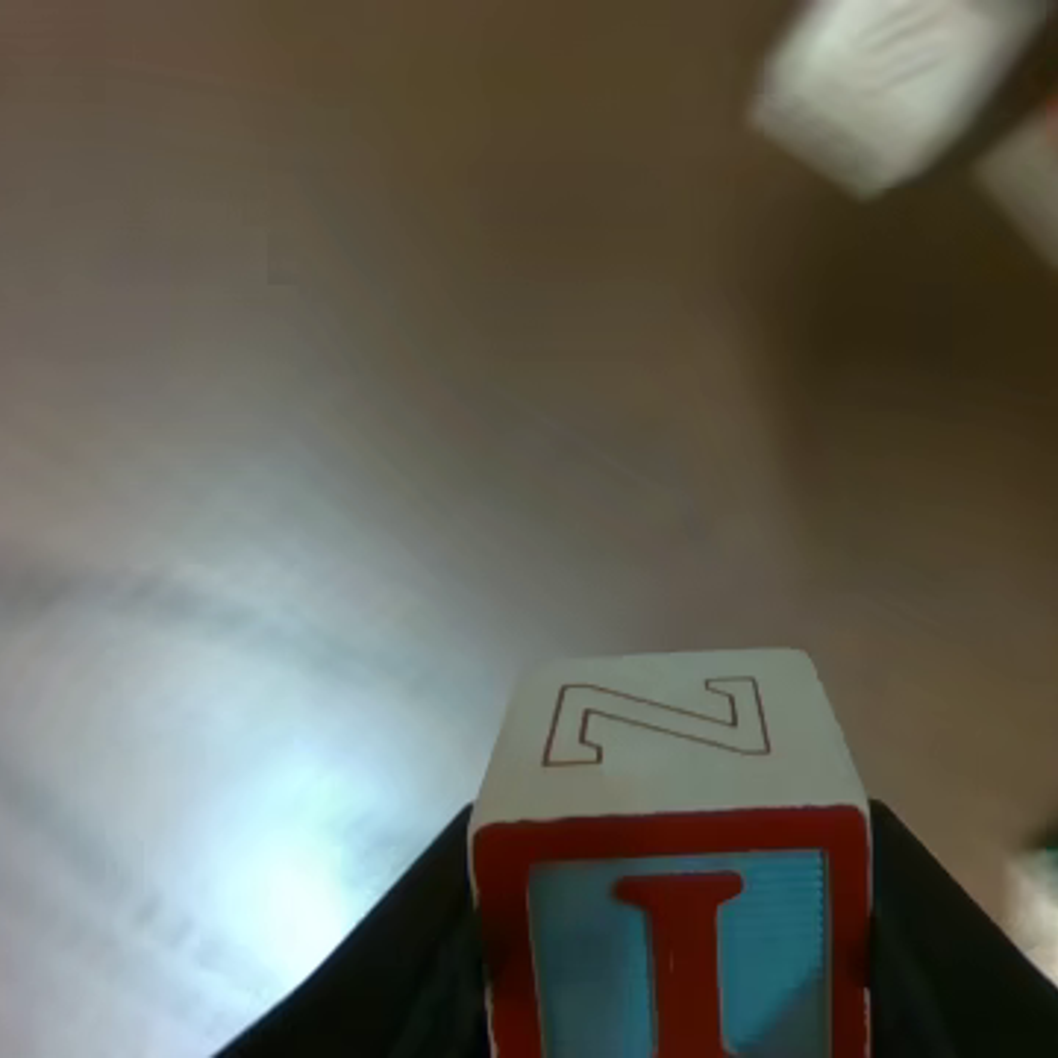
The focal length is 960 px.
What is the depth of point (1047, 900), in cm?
18.8
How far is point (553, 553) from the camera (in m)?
0.202
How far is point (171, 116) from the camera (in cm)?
19.3
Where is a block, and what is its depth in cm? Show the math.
Pixel: (665, 827)
Endpoints: (471, 853), (868, 853)
Size in pixels = 868 − 471 = 397 px
Real size ≈ 3.2 cm
Distance = focal length × real size / size in pixels = 960 × 3.2 / 397 = 7.7 cm
